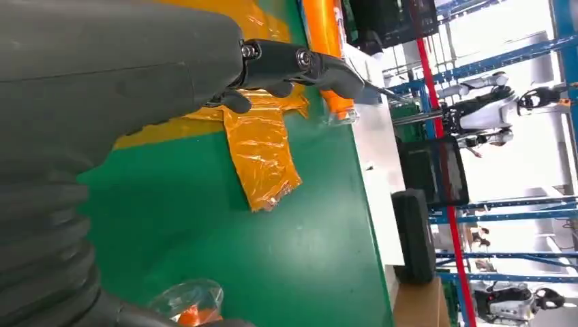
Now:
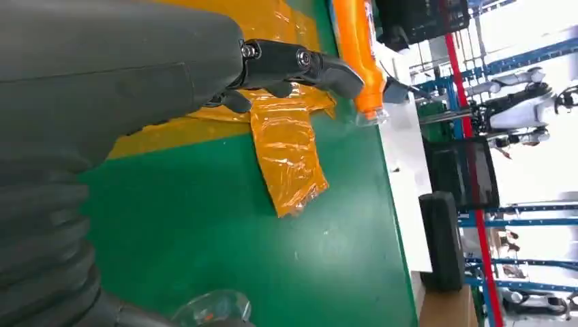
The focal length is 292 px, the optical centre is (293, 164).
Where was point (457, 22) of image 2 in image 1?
[428, 28]
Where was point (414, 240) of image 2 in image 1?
[387, 235]
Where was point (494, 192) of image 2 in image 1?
[464, 189]
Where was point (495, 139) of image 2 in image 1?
[465, 140]
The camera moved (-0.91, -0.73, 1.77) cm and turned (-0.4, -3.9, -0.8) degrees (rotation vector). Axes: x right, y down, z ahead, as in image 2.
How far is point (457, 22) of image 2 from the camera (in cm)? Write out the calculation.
In image 1: (428, 28)
Lens distortion: small
Without the rotation = (428, 28) rotated by (0.4, 3.9, 0.8) degrees = (455, 23)
Parallax in x = 455 - 457 = -2 px, too small to triangulate
Depth by eye ≈ 177.1 cm
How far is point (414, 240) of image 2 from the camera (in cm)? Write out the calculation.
In image 1: (387, 235)
Lens distortion: small
Without the rotation = (387, 235) rotated by (0.4, 3.9, 0.8) degrees = (408, 236)
Parallax in x = 408 - 414 = -6 px, too small to triangulate
Depth by eye ≈ 73.0 cm
